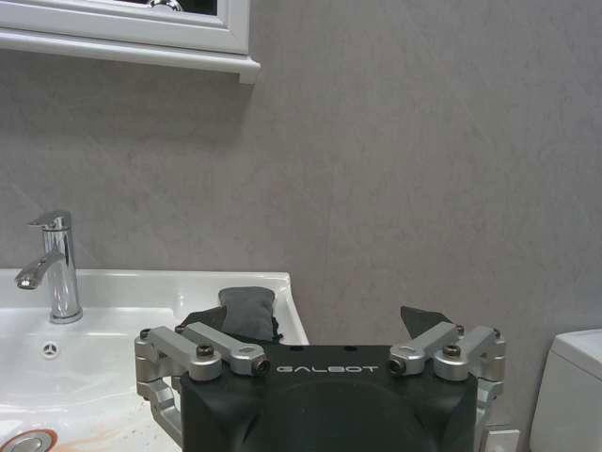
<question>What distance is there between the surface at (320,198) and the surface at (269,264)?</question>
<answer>Around 16.7 centimetres</answer>
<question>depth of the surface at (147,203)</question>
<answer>Around 67.5 centimetres</answer>
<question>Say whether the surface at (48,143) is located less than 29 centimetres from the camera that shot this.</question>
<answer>No</answer>
